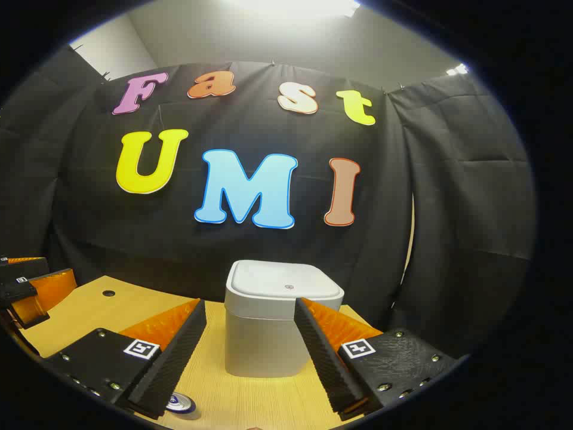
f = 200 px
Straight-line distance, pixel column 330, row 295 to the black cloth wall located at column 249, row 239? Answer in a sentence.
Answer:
The real-world distance between pixel column 330, row 295 and the black cloth wall located at column 249, row 239 is approximately 43.4 cm.
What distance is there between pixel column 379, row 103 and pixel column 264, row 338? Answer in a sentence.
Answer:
Taking depth into account, pixel column 379, row 103 and pixel column 264, row 338 are 128.2 cm apart.
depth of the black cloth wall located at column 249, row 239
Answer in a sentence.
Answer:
From where the picture was taken, the black cloth wall located at column 249, row 239 is about 67.0 cm away.
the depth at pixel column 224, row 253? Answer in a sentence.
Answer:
The camera sees pixel column 224, row 253 at a depth of 65.5 cm.
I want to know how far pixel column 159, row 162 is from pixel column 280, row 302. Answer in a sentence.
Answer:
Measured point to point, pixel column 159, row 162 and pixel column 280, row 302 are 66.4 cm apart.
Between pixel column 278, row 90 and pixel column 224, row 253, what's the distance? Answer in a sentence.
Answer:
The real-world distance between pixel column 278, row 90 and pixel column 224, row 253 is approximately 84.2 cm.
